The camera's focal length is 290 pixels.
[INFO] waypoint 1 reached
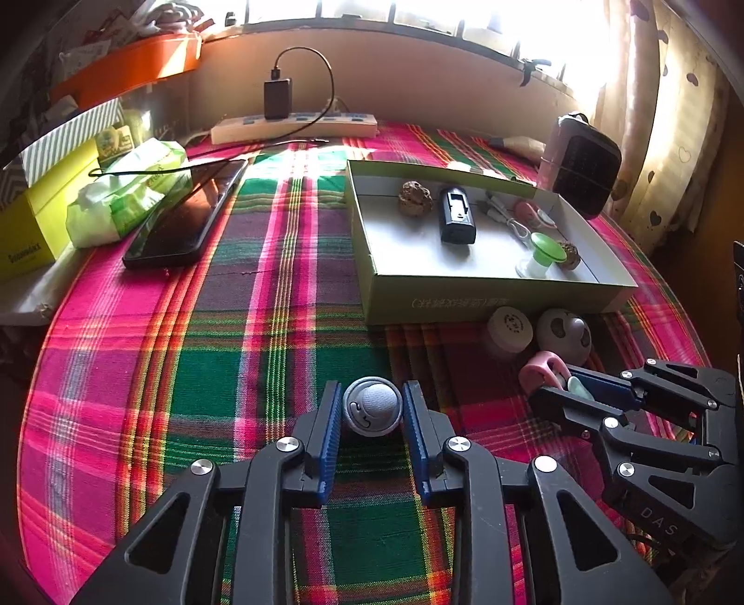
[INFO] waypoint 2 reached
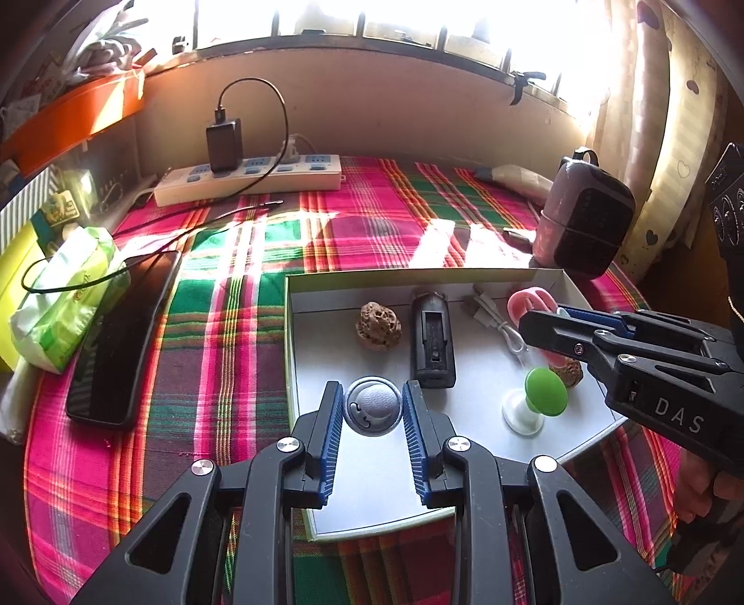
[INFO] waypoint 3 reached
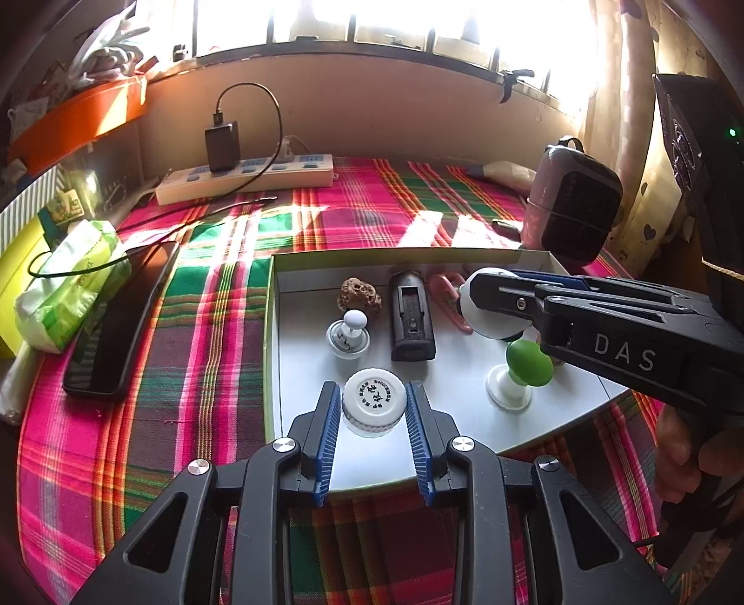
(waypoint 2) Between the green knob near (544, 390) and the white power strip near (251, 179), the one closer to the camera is the green knob.
